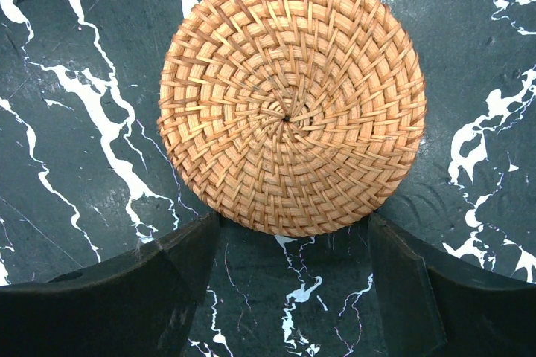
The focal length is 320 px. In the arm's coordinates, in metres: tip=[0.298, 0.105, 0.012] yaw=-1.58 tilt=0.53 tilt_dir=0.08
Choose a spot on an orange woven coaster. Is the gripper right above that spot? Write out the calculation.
Orange woven coaster: at (292, 102)
Where the gripper would land: (291, 219)
Offset right in the image ≈ 0.002 m
Offset up in the image ≈ 0.055 m
Image right, in the arm's axes = (cos(yaw), sin(yaw)) = (cos(-1.58), sin(-1.58)) = (-0.009, -1.000)
Image up, in the arm's axes = (-sin(yaw), cos(yaw)) = (1.000, -0.009)
Move = offset right · image right + offset up · image up = 0.002 · (-0.009, -1.000) + 0.055 · (1.000, -0.009) = (0.055, -0.002) m
Goal = tip + move = (0.298, 0.105) + (0.055, -0.002) = (0.353, 0.103) m
Length of the move = √(0.055² + (-0.002)²) = 0.055 m
Lined up (within 0.02 m)? 0.055 ≥ 0.02, so no
